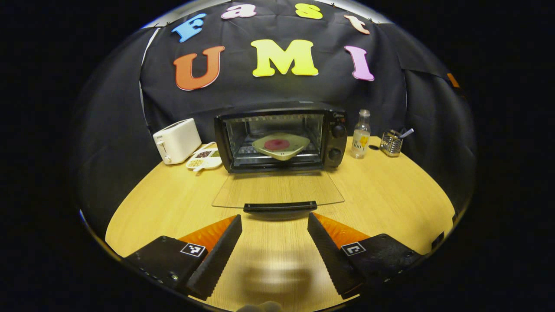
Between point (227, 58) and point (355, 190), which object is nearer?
point (355, 190)

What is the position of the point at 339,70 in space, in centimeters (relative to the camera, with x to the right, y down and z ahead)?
(32.2, -51.5, 51.1)

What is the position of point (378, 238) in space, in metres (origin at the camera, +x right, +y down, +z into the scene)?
(0.075, 0.066, 0.064)

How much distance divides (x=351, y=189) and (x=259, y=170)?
242 millimetres

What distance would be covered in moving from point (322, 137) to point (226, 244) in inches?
12.17

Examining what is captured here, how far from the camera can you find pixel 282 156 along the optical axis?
0.341 metres

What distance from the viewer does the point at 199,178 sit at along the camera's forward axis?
0.370 metres

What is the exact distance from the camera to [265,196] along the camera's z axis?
0.301 m

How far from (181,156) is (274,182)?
378 millimetres

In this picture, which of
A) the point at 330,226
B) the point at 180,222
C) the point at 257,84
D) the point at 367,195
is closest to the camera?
the point at 330,226

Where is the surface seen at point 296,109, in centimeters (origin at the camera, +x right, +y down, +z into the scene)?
(4.4, -12.4, 28.3)

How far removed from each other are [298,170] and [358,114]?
56.4 centimetres

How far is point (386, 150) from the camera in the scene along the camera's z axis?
0.398 metres

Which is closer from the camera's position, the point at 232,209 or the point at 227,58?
the point at 232,209

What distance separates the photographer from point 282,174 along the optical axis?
371 millimetres

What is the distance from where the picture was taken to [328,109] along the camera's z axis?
11.02 inches

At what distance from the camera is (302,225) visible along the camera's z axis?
0.223 meters

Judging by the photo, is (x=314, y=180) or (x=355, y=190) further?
(x=314, y=180)

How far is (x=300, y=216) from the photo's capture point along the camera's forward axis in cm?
24.2

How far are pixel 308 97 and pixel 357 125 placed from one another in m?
0.320

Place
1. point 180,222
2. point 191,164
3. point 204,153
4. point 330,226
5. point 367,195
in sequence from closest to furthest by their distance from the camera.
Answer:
point 330,226 → point 180,222 → point 367,195 → point 191,164 → point 204,153

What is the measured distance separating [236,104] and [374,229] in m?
0.706

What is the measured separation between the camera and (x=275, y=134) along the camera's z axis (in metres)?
0.452
